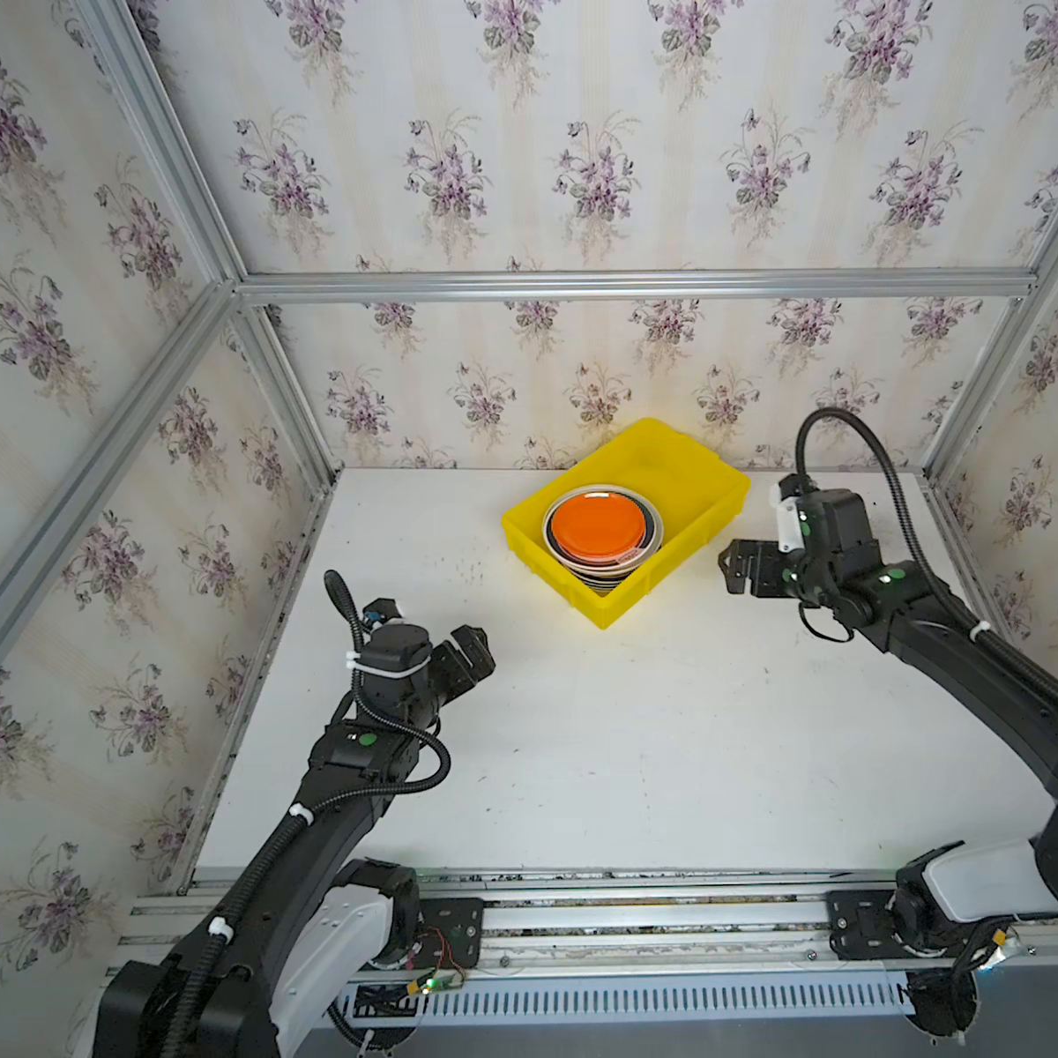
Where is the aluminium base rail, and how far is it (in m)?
(574, 945), 0.738 m
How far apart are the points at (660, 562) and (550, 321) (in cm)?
44.9
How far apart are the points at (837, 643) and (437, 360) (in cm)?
82.3
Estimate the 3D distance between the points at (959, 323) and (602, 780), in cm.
92.2
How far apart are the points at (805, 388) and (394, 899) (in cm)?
100.4
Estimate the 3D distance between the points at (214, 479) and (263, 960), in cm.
73.3
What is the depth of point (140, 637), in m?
0.792
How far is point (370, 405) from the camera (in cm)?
118.4
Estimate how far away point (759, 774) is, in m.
0.873
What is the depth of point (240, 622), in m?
0.993
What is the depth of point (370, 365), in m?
1.135
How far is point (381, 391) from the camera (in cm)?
117.2
